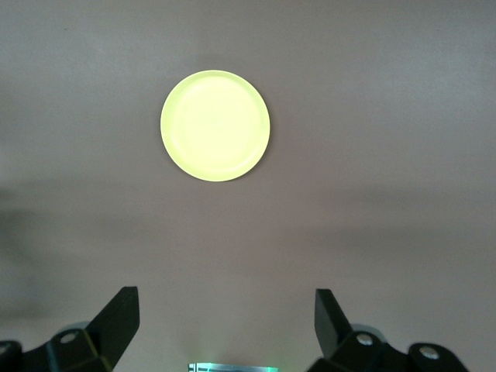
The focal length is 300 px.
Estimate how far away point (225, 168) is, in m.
0.527
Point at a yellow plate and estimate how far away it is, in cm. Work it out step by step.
Location: (214, 120)
Endpoints: (215, 70), (215, 180)
Apparent span = 180 - 70 = 110 px
Real span ≈ 18.3 cm
Distance from the camera = focal length * real span / apparent span = 300 * 18.3 / 110 = 49.9 cm
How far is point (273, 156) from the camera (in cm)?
52.6
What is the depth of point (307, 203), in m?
0.544
